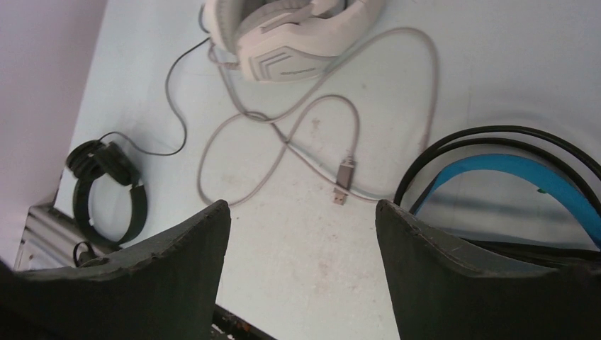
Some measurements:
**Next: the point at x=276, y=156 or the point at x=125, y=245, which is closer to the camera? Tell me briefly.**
The point at x=276, y=156, by the look of it.

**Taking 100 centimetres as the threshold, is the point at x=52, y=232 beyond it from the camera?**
no

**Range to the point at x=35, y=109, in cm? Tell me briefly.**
Around 58.8 centimetres.

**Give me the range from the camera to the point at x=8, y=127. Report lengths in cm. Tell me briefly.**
It's about 56.3 centimetres away.

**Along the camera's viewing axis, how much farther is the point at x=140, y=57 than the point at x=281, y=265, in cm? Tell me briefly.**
14.8 centimetres farther.

